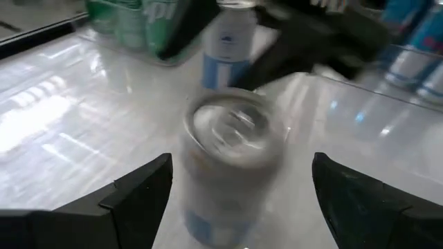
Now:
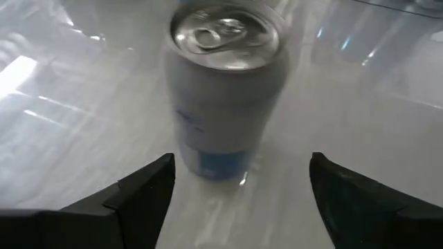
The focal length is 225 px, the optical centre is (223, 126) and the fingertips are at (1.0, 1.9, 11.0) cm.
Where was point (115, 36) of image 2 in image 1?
[142, 90]
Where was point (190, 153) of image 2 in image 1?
[193, 221]
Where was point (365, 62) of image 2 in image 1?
[379, 137]
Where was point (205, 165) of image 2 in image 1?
[207, 233]
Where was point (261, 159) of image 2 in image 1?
[261, 232]
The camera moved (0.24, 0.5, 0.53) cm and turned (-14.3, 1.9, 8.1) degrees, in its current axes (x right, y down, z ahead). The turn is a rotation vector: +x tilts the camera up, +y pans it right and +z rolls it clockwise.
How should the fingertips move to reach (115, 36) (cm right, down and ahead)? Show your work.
Match in image 1: (142, 90)
Lens distortion: small
Corrected for the turn = (142, 90) rotated by (14.3, -1.9, -8.1) degrees = (119, 42)
Disparity in y = 42 - 36 = 6 px, too small to triangulate
Depth ≈ 28.1 cm
Right of the camera ≈ -13.5 cm
Down from the camera ≈ -11.4 cm
From the fingertips = (right, down, depth) - fingertips = (-13.5, -11.4, 28.1) - (1.0, 1.9, 11.0) = (-14.5, -13.3, 17.1) cm
If I closed now, would that point be between the fingertips? no
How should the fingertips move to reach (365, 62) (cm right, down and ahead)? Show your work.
Match in image 1: (379, 137)
Lens distortion: small
Corrected for the turn = (379, 137) rotated by (14.3, -1.9, -8.1) degrees = (369, 59)
Disparity in x = 369 - 365 = 4 px, too small to triangulate
Depth ≈ 28.8 cm
Right of the camera ≈ 18.4 cm
Down from the camera ≈ -8.3 cm
From the fingertips = (right, down, depth) - fingertips = (18.4, -8.3, 28.8) - (1.0, 1.9, 11.0) = (17.4, -10.2, 17.8) cm
If I closed now, would that point be between the fingertips? no
